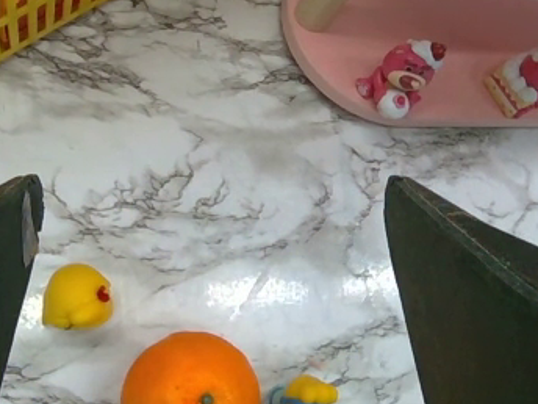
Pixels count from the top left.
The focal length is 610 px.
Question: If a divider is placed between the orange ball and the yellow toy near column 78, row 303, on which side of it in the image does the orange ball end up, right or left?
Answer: right

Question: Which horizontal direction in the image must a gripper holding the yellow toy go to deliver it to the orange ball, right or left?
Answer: right

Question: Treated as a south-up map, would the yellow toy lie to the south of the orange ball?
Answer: yes

